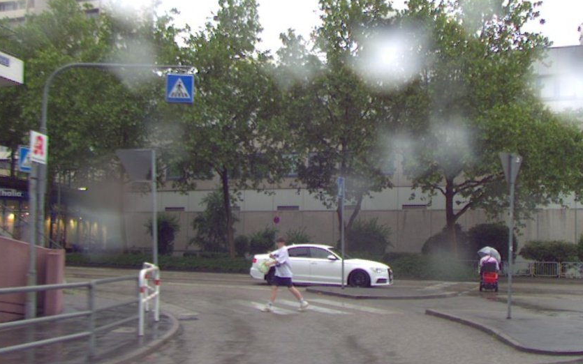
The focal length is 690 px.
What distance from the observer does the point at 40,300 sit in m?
13.0

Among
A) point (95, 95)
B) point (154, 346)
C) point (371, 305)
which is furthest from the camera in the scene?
point (95, 95)

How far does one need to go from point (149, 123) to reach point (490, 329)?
98.1 feet

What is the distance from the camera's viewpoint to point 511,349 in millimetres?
10159

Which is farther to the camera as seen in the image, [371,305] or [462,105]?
[462,105]

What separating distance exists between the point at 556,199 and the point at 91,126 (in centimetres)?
2697

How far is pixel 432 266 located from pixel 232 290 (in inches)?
747

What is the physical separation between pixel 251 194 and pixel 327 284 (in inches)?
1209

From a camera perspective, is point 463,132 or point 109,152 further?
point 109,152

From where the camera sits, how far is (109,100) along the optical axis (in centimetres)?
3805

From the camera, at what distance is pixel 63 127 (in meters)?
38.8

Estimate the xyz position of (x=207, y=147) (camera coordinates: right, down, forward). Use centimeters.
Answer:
(-441, -172, 3641)

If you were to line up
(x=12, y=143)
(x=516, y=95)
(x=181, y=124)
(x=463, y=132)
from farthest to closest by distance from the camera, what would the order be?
(x=12, y=143), (x=181, y=124), (x=516, y=95), (x=463, y=132)

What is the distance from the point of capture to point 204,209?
51.9m

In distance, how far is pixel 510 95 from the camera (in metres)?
35.8

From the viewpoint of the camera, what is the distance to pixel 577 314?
49.1ft

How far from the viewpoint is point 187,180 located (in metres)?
55.4

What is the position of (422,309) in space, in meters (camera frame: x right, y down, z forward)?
(2.93, 2.74, 15.33)

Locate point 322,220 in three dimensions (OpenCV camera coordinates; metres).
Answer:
(2.33, 2.76, 51.73)

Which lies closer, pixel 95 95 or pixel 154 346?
pixel 154 346

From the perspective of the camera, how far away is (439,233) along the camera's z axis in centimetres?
4358

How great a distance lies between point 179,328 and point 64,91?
96.8ft

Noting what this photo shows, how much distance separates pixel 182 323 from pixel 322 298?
5.46m
